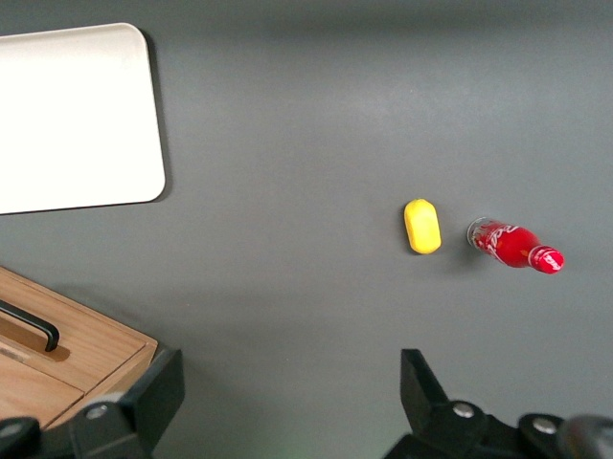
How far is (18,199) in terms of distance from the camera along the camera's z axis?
585 millimetres

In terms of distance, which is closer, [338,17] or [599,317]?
[338,17]

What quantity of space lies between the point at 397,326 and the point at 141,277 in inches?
16.62

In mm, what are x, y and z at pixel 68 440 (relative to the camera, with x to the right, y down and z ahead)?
(-61, 53, 92)

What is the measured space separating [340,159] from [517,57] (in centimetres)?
29.0

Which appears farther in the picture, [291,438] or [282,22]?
[291,438]

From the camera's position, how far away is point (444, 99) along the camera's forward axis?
0.54 m

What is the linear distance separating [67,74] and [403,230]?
0.57 meters

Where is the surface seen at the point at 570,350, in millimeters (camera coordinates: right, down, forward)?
(414, 193, 583)

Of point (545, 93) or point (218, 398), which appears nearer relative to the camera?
point (545, 93)

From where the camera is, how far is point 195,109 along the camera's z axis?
555mm

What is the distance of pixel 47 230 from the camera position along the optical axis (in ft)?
1.94

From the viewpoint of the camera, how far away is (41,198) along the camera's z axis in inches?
22.97

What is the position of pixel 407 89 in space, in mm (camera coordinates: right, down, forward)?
(141, -206, 537)

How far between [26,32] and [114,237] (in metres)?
0.33

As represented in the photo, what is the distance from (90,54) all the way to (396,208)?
0.52 metres

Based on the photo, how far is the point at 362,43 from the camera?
53.0cm

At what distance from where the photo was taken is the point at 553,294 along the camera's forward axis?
0.57 m

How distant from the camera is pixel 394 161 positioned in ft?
1.81

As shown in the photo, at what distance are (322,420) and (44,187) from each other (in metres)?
0.59

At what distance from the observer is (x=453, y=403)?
0.10m
